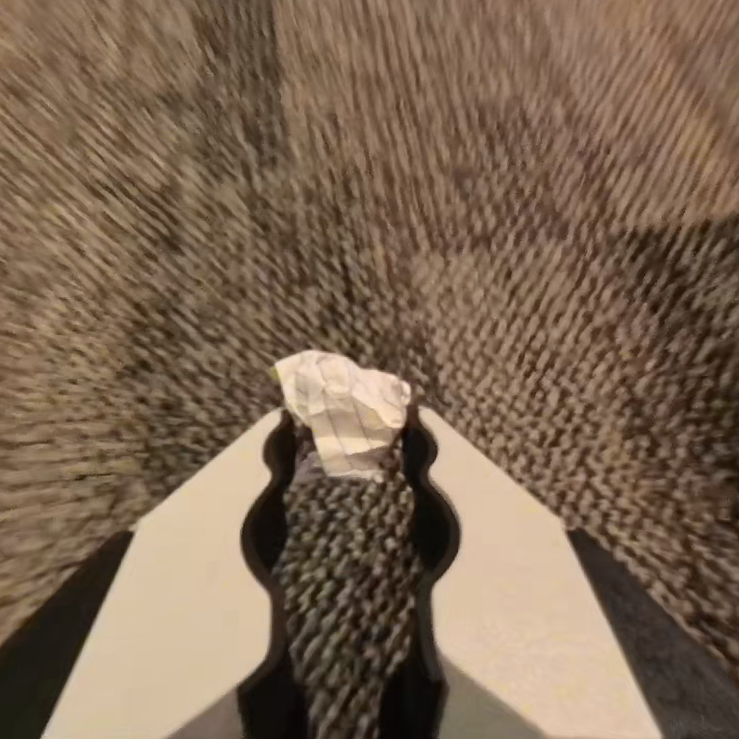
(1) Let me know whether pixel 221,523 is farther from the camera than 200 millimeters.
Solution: No.
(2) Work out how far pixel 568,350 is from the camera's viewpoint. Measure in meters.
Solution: Its depth is about 0.275 meters.
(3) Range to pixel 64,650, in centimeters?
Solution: That's 6.7 centimeters.
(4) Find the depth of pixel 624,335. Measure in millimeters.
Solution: Roughly 279 millimeters.
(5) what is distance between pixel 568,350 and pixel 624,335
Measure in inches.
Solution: I get 1.1 inches.
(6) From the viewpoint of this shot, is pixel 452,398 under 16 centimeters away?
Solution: No.
